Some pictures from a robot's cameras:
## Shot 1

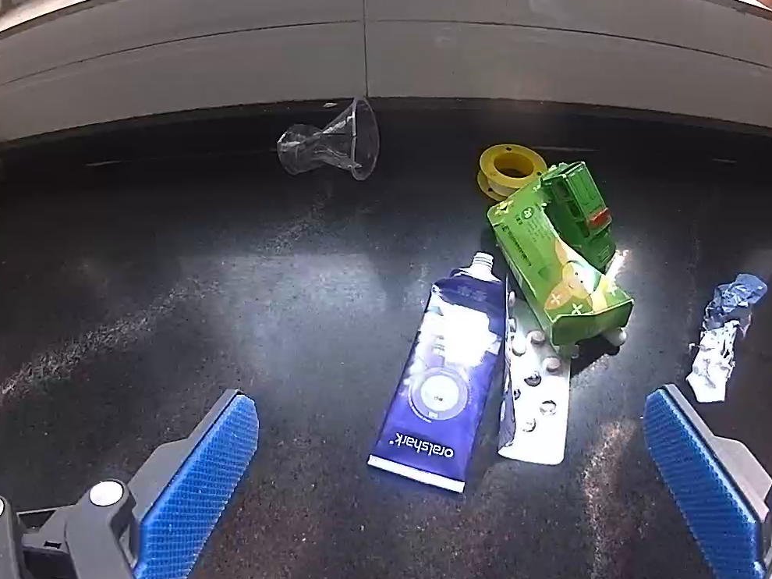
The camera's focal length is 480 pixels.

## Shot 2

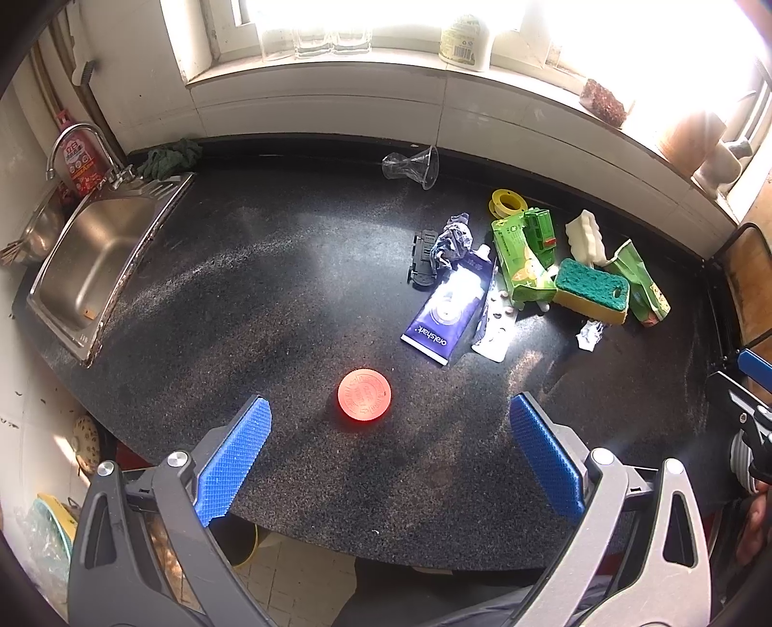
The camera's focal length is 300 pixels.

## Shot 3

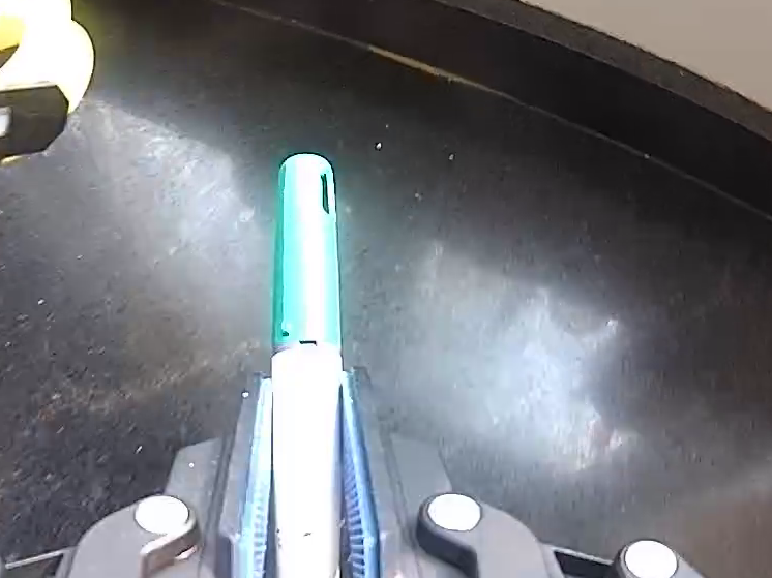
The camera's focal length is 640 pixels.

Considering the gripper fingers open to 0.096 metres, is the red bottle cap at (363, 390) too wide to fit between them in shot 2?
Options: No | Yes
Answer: No
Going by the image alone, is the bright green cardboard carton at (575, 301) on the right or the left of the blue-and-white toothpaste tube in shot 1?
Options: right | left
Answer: right
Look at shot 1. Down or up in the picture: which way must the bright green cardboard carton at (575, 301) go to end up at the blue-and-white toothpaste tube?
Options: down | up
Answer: down
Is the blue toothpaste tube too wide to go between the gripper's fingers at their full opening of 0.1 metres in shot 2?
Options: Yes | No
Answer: No
